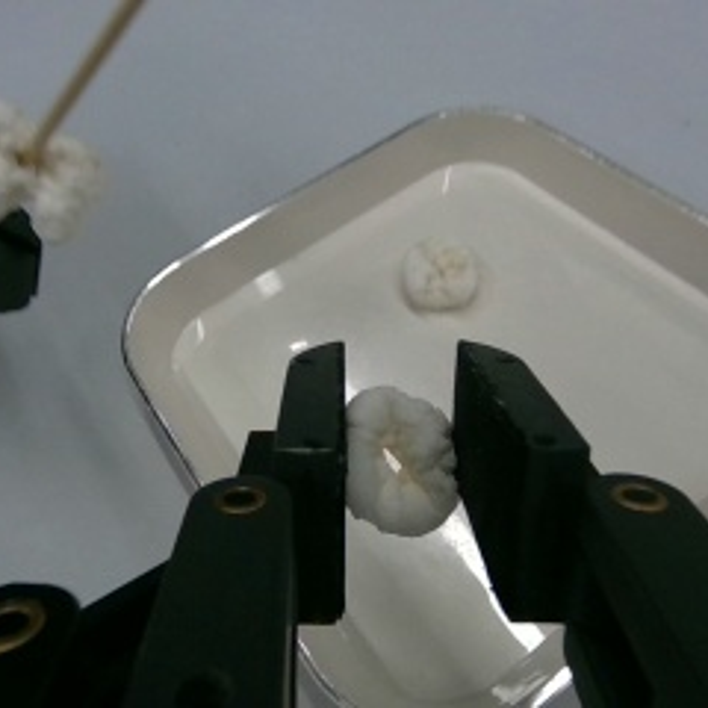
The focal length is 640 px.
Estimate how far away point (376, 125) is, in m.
0.253
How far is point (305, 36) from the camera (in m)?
0.303
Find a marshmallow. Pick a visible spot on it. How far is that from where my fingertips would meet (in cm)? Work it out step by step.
Where the fingertips would meet: pixel (397, 390), depth: about 11.2 cm
Marshmallow: pixel (399, 476), depth: about 8.8 cm
Forward = object depth - fingertip depth = 8.8 - 11.2 = -2.4 cm
Right of the fingertips: about -0.2 cm
Down from the fingertips: about 1.0 cm
Distance = sqrt(forward^2 + right^2 + down^2) = sqrt((-2.4)^2 + (-0.2)^2 + 1.0^2) = 2.6 cm
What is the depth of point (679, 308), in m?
0.178
